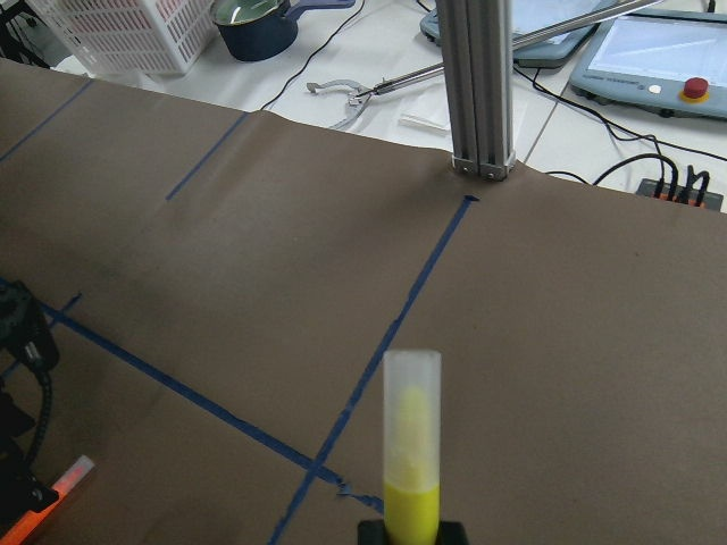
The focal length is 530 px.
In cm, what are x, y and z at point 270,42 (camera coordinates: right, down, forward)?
(-19.2, -46.7, 107.4)

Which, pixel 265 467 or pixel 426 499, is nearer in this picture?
pixel 426 499

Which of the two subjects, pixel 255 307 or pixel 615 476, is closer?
pixel 615 476

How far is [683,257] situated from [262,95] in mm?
794

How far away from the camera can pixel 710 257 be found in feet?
1.634

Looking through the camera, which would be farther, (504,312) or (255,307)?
(255,307)

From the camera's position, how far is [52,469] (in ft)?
1.730

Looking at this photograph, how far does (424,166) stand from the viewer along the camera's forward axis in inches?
25.89

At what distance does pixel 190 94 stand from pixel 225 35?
0.140 metres

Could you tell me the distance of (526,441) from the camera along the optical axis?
1.444 ft

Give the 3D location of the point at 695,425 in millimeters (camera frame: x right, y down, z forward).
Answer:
(264, 123, 417)

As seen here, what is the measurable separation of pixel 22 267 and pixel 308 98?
21.75 inches

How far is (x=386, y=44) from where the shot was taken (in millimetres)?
1028

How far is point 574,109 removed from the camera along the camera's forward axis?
800mm

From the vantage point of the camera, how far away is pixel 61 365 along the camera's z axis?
60.5 cm

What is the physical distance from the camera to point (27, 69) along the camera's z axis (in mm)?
1098

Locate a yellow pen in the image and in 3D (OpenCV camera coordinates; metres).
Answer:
(410, 453), at (0.012, 0.046, 0.133)

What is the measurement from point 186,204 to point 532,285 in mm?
468
